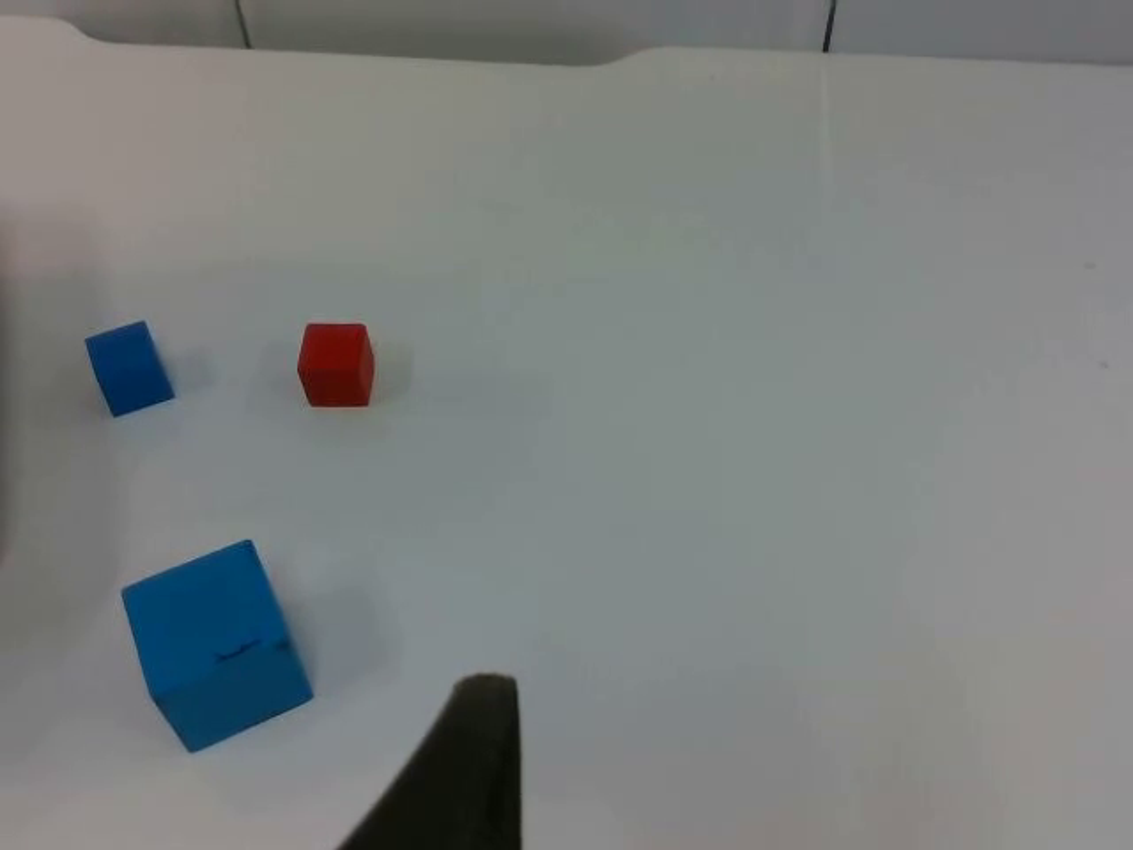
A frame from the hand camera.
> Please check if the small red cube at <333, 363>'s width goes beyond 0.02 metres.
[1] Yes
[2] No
[1]
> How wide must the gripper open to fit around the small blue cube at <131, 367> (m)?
0.03 metres
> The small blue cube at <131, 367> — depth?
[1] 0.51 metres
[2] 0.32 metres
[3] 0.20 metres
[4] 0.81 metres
[1]
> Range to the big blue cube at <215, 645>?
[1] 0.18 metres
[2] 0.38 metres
[2]
